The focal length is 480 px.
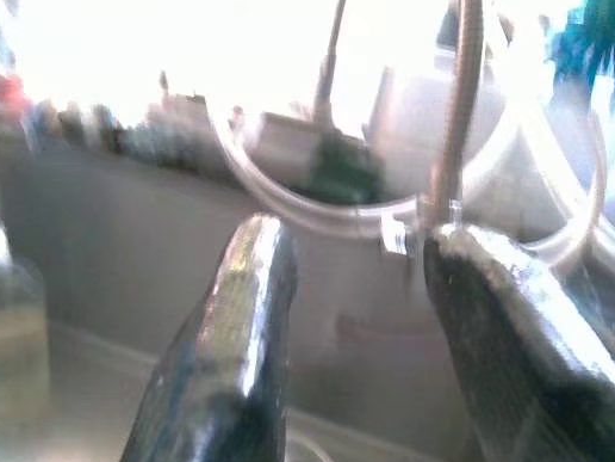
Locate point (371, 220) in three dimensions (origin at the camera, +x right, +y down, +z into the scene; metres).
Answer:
(0.053, -0.008, 0.386)

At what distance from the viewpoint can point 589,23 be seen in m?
0.236

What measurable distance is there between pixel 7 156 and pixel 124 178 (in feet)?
0.435

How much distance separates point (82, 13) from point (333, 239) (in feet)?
1.033

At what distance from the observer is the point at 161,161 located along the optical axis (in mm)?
439

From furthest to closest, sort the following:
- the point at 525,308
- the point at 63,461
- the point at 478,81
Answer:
the point at 63,461 > the point at 478,81 > the point at 525,308

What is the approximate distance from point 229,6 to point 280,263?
389 millimetres

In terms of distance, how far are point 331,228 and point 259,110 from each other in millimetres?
110

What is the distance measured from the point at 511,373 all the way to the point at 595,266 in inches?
13.08

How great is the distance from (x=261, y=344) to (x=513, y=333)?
0.033 m

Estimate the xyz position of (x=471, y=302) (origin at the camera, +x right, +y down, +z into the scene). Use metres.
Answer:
(0.026, 0.011, 0.074)

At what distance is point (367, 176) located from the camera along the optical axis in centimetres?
41.8

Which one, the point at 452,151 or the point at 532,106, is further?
the point at 532,106

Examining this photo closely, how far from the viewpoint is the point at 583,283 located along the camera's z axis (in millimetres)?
343

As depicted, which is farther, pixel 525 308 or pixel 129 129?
pixel 129 129

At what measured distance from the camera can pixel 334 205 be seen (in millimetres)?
404

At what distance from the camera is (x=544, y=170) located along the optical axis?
328 mm

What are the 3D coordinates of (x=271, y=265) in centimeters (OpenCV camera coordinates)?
(-0.5, 0.6, 7.5)

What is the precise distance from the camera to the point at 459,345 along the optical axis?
0.265ft

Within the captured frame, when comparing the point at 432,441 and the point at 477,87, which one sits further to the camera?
the point at 432,441

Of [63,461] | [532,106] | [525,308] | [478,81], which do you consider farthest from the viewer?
[63,461]

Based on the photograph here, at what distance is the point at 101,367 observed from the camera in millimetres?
511

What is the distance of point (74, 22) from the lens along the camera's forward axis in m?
0.450
